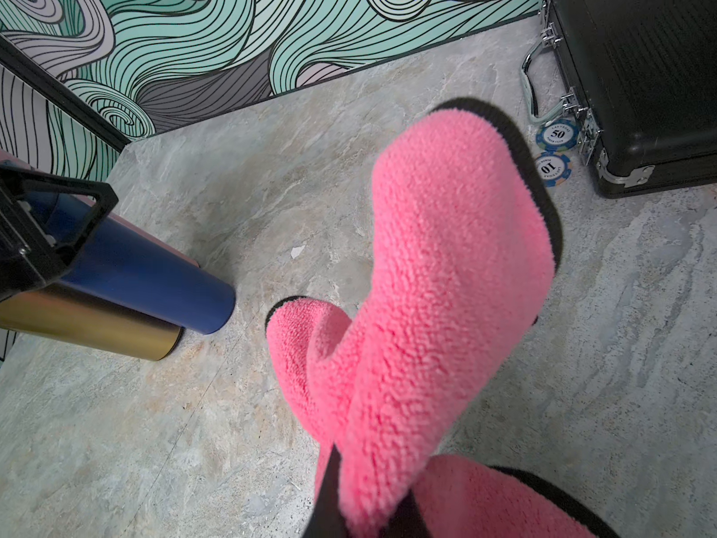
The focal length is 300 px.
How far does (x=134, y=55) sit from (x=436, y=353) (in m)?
0.79

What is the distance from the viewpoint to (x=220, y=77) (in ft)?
1.94

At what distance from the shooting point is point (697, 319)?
0.704 feet

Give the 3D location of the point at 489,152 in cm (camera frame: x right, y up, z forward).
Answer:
(3.5, 2.9, 8.1)

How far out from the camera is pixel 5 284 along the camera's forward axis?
0.580 ft

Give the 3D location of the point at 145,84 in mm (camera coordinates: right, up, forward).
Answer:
(-444, 360, 629)

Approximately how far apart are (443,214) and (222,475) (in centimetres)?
34.0

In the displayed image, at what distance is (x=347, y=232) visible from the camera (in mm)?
367

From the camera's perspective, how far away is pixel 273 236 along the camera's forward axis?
412 mm

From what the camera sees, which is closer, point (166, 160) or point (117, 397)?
point (117, 397)

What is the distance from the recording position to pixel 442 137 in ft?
0.27

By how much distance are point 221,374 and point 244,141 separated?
380 mm

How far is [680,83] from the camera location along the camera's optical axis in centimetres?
22.4

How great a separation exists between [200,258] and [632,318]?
499 millimetres

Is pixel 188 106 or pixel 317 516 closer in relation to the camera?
pixel 317 516

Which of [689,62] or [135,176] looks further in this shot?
[135,176]

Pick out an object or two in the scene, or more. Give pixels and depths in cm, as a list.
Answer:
- blue thermos (146,275): 28.4 cm
- gold thermos (77,326): 30.2 cm
- fluffy pink cloth (435,279): 6.9 cm

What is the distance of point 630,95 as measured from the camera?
0.769 ft
